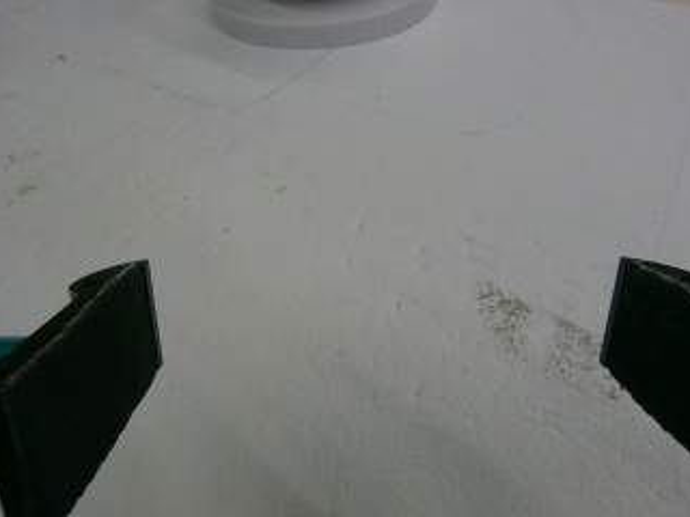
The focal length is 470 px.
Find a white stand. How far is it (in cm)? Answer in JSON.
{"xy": [283, 24], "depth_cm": 29.8}
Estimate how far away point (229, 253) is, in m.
0.189
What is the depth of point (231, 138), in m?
0.241
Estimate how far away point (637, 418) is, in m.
0.134
